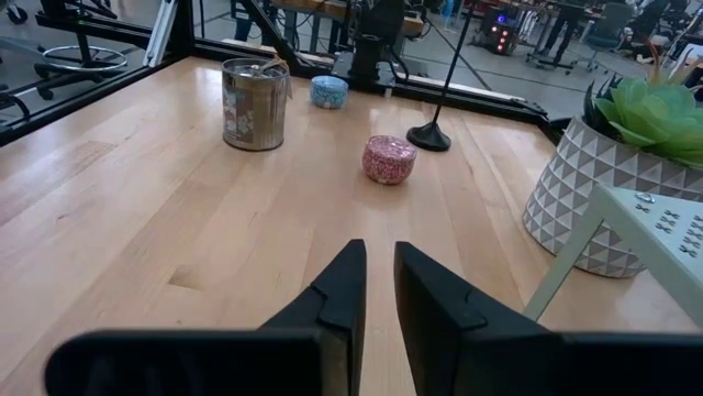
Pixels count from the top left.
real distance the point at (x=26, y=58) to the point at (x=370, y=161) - 322cm.
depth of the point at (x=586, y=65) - 436cm.
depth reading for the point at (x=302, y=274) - 29cm.
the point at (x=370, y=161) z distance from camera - 42cm.
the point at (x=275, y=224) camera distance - 33cm.
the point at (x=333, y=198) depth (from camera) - 39cm.
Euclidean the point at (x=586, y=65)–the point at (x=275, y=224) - 527cm.
